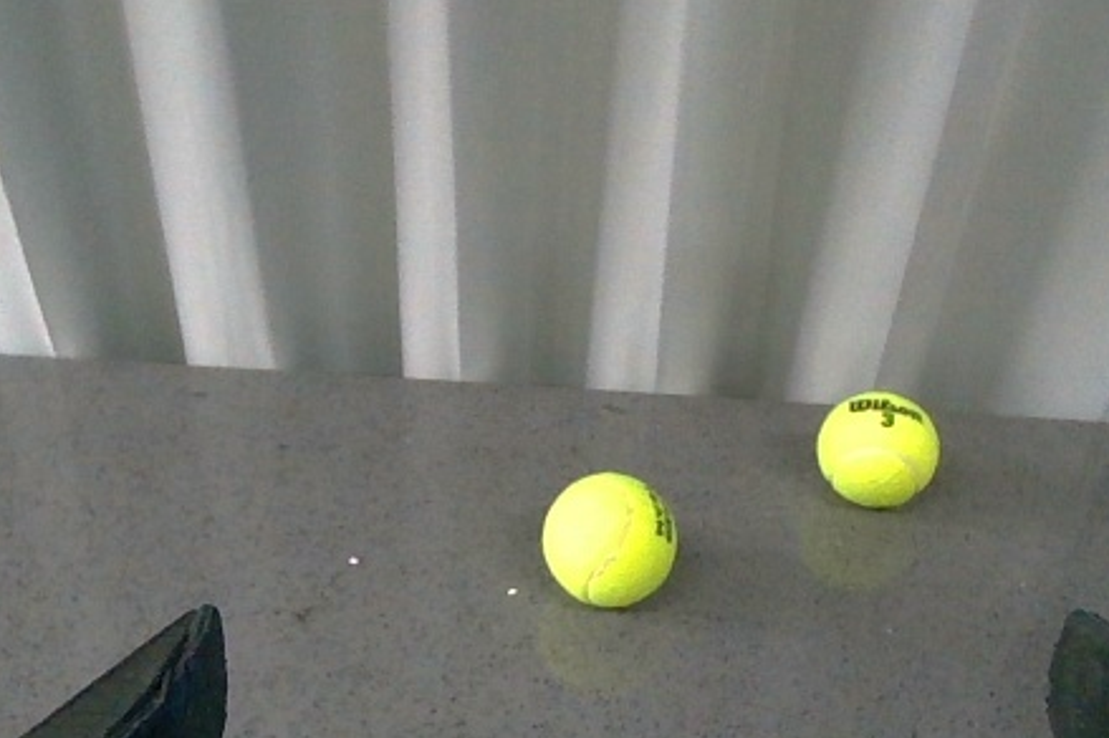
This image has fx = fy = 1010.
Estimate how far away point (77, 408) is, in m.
0.651
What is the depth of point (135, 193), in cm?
67.0
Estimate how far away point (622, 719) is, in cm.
44.9
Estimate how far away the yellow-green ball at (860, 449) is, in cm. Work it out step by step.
True size ≈ 6.8 cm
Endpoints: (817, 449), (938, 449)
Apparent size = 938 − 817 = 121 px
Distance from the camera = focal length × true size ÷ apparent size = 1010 × 6.8 ÷ 121 = 56.8 cm
